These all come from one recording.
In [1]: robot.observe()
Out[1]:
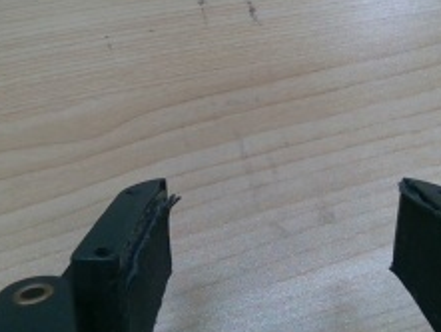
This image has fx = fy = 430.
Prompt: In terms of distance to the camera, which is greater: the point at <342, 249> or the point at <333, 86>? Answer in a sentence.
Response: Of the point at <342, 249> and the point at <333, 86>, the one farther from the camera is the point at <333, 86>.

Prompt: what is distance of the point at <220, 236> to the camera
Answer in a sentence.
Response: From the lens, the point at <220, 236> is about 13.9 centimetres away.

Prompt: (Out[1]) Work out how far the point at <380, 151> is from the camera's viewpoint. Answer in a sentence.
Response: The point at <380, 151> lies at roughly 15.2 centimetres from the camera.

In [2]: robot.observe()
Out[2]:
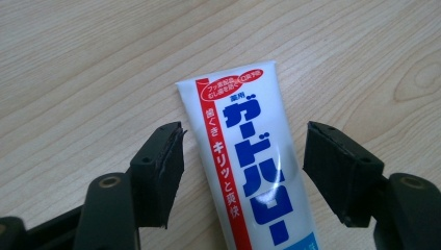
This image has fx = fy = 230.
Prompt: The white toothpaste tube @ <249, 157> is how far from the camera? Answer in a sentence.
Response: The image puts the white toothpaste tube @ <249, 157> at a depth of 10.7 centimetres.

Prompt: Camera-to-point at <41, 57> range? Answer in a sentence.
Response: Seen from the camera, the point at <41, 57> lies at a depth of 14.3 centimetres.

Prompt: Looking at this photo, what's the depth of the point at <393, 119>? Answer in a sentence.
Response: The range from the camera to the point at <393, 119> is 14.1 centimetres.

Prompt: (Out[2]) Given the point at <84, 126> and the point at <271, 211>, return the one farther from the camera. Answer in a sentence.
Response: Of the point at <84, 126> and the point at <271, 211>, the camera is farther from the point at <84, 126>.

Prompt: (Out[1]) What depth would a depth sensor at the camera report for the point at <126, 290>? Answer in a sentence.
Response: The range from the camera to the point at <126, 290> is 7.0 centimetres.

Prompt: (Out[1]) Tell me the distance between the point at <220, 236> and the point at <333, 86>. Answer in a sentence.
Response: The distance from the point at <220, 236> to the point at <333, 86> is 7.5 centimetres.

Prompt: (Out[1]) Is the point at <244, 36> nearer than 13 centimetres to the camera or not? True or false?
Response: False

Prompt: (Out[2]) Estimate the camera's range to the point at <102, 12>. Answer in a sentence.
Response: In camera coordinates, the point at <102, 12> has a depth of 15.3 centimetres.

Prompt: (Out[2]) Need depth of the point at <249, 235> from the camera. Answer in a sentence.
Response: The point at <249, 235> is at a depth of 9.5 centimetres.

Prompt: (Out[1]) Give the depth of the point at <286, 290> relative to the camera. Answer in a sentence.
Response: The distance between the lens and the point at <286, 290> is 12.8 centimetres.

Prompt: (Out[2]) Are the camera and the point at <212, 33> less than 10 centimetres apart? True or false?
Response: False

